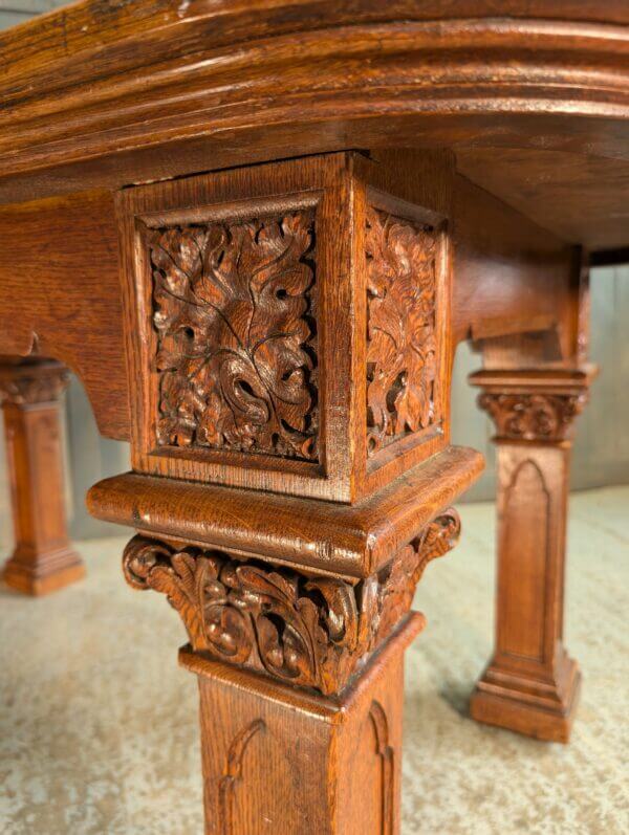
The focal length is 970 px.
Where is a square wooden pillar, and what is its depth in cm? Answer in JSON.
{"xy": [530, 550], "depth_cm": 127.3}
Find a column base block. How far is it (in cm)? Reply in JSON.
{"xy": [528, 703], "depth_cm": 125.3}
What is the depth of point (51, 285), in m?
0.702
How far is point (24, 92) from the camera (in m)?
0.579
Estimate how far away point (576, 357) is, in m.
1.237
